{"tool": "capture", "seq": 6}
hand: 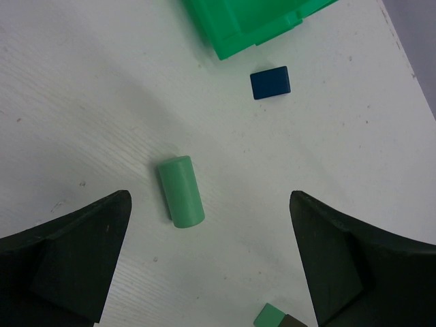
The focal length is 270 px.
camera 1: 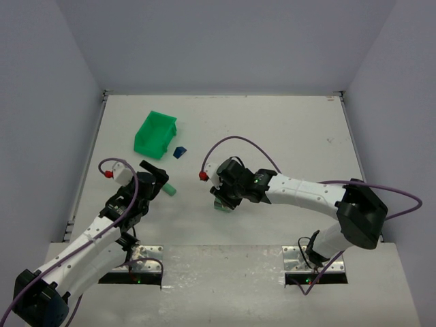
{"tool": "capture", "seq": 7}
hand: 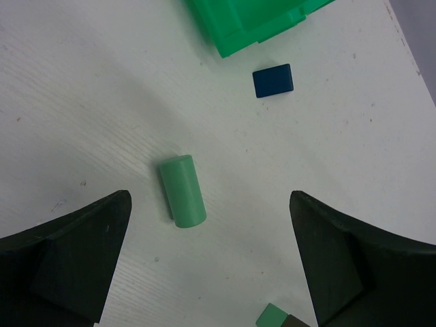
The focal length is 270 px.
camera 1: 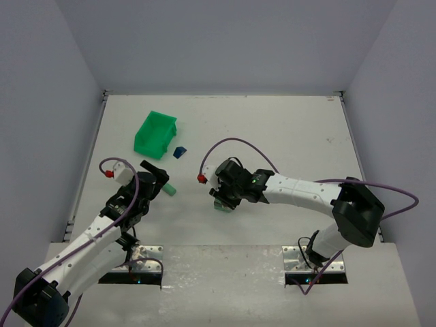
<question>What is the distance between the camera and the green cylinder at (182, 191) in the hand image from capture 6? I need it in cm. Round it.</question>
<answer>22</answer>
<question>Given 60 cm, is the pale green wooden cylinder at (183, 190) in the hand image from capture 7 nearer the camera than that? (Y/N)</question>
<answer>Y.</answer>
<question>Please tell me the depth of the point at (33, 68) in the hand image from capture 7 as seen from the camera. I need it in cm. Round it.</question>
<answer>18</answer>
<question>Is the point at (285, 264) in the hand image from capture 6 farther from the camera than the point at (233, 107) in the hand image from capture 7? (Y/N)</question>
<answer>Y.</answer>
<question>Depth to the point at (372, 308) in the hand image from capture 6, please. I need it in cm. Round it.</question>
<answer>7</answer>
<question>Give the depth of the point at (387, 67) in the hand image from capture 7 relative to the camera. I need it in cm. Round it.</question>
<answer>47</answer>
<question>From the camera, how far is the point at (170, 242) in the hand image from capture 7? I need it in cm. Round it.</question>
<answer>24</answer>
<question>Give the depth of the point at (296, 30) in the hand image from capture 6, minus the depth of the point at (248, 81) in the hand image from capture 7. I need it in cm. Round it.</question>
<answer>5</answer>
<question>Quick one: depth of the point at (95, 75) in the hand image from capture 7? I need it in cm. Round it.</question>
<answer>20</answer>
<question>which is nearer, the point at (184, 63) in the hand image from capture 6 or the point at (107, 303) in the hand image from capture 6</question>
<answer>point at (107, 303) in the hand image from capture 6</answer>
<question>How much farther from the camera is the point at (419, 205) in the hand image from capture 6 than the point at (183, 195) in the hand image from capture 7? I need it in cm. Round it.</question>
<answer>36</answer>
